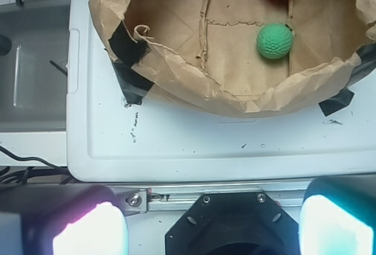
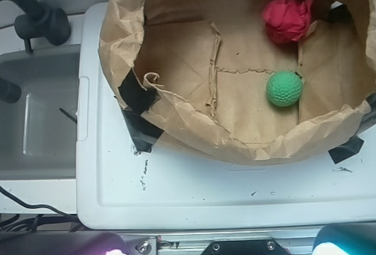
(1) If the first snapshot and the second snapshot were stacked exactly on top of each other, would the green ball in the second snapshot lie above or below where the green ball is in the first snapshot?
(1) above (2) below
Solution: 2
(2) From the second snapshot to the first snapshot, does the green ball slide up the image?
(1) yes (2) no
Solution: 1
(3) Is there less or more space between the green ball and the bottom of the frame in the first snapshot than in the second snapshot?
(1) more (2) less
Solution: 1
